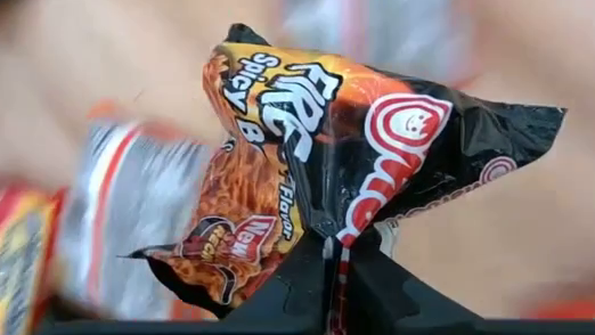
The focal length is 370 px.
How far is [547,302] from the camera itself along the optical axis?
202mm

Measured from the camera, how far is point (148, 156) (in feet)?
0.83

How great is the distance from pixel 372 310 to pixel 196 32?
10.43 inches

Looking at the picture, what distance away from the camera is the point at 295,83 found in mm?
98

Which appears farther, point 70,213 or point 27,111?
point 27,111

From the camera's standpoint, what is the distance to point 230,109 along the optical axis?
10.8 centimetres

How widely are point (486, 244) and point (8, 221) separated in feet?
1.10

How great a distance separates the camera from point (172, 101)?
280 mm

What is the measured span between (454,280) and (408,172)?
163 mm

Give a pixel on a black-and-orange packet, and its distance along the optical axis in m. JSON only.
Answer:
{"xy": [312, 143], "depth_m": 0.092}

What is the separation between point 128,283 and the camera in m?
0.24

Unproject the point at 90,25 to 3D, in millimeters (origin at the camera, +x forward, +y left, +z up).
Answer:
(309, 172, 118)

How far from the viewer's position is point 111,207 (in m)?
0.24

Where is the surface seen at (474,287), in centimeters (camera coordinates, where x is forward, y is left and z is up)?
(21.3, -10.4, -7.1)

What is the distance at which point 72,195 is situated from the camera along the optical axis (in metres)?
0.27

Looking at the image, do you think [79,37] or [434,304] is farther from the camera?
[79,37]

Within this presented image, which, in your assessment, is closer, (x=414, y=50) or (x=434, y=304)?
(x=434, y=304)

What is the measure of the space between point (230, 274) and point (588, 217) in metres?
0.20
